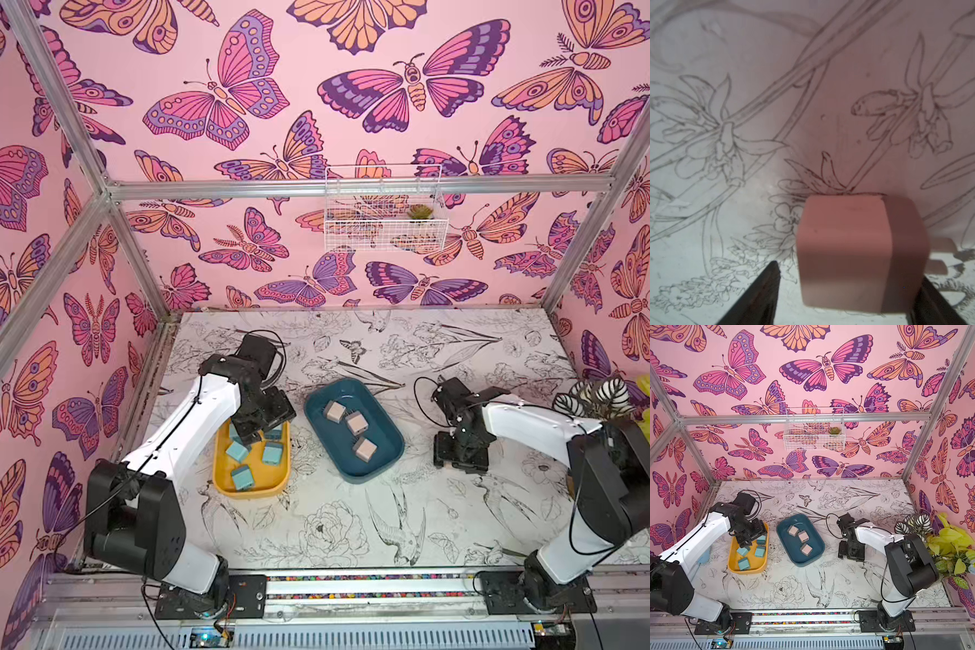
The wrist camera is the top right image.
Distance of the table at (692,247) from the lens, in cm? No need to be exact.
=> Approx. 10 cm.
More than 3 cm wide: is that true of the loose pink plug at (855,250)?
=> Yes.
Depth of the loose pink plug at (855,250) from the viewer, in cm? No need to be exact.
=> Approx. 6 cm.
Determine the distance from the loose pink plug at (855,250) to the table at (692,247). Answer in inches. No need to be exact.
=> Approx. 4 in.
